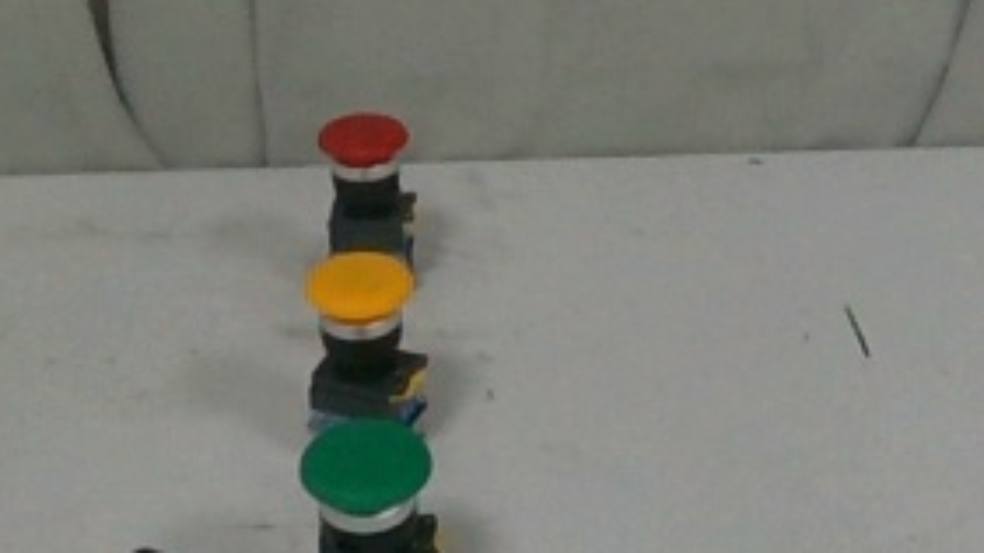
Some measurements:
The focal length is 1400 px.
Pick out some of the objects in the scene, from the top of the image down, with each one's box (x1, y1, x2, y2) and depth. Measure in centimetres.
red push button: [319, 112, 410, 168], 58.1 cm
yellow push button: [308, 252, 417, 326], 48.9 cm
green push button: [301, 420, 431, 518], 40.4 cm

